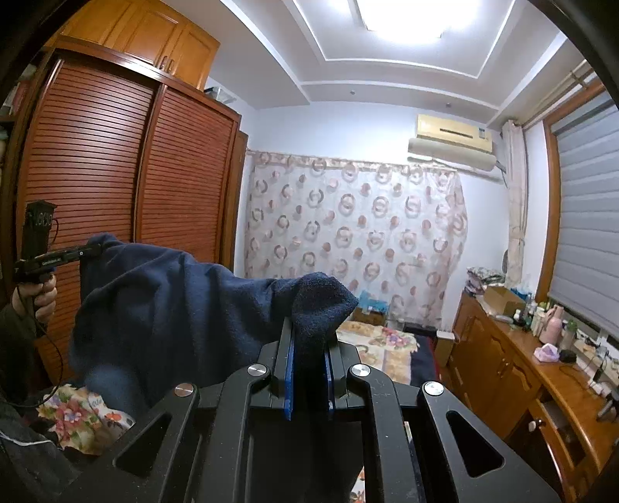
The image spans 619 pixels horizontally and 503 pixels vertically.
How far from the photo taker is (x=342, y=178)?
2193mm

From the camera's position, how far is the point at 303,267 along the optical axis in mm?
2441

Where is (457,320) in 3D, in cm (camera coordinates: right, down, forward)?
(144.7, 54.6, 194.4)

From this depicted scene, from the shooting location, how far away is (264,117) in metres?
2.351

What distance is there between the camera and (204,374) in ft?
0.500

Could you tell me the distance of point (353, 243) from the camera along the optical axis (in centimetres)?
226.0

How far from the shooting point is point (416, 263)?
2073 mm

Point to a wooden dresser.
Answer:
[515, 372]

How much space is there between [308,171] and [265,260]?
1.044 m

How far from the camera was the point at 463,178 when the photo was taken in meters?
1.826

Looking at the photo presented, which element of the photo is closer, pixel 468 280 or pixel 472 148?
pixel 472 148

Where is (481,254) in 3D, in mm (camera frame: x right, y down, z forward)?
(1665, -89, 1864)

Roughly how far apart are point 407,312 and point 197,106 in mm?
2351

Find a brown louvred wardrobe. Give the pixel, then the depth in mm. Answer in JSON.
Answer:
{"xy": [116, 166], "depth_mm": 762}

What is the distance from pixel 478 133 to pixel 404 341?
194.1 cm

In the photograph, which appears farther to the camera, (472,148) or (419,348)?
(472,148)

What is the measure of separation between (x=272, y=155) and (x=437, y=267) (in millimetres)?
2007

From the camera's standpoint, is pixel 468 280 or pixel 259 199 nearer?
pixel 468 280

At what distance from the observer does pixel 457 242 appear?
1919 mm
